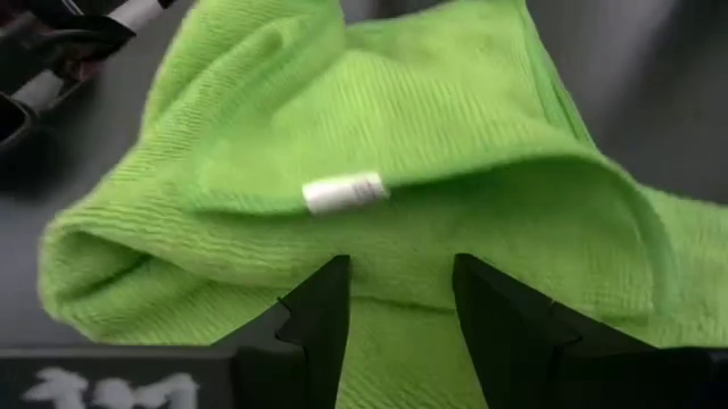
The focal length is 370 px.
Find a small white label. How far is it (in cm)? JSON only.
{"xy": [344, 192], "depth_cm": 9.5}
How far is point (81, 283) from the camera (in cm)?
10.2
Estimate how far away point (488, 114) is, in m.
0.10
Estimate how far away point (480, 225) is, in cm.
10.6
